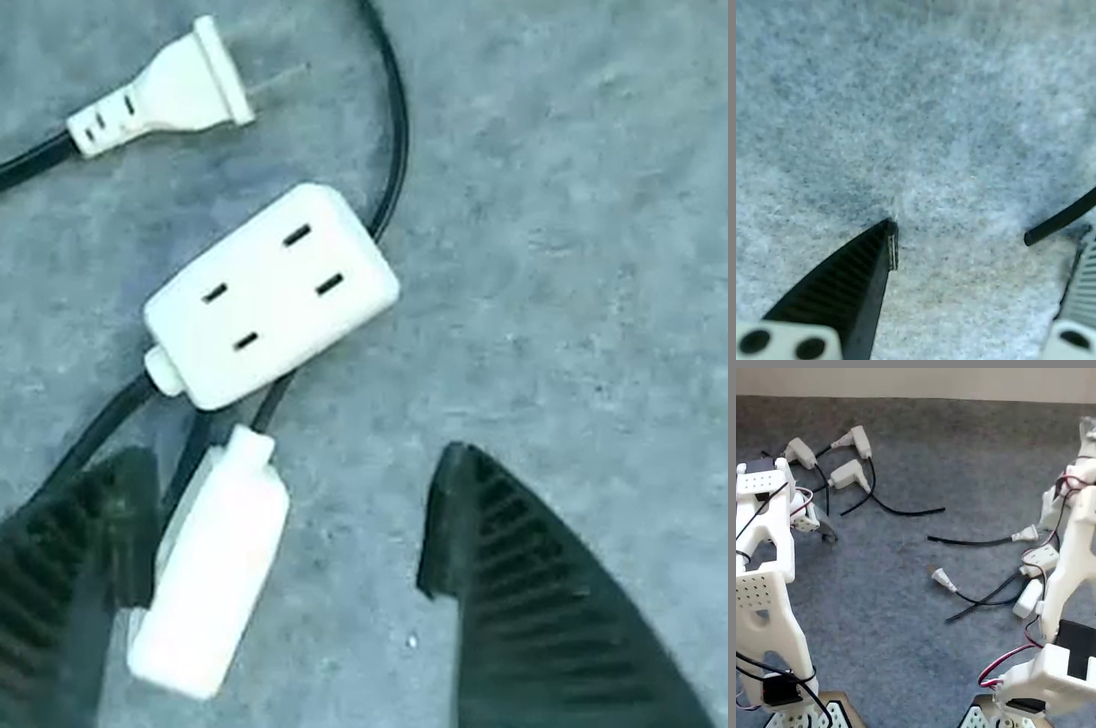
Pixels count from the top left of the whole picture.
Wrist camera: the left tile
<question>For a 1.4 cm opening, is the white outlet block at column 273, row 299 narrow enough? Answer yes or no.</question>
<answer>No</answer>
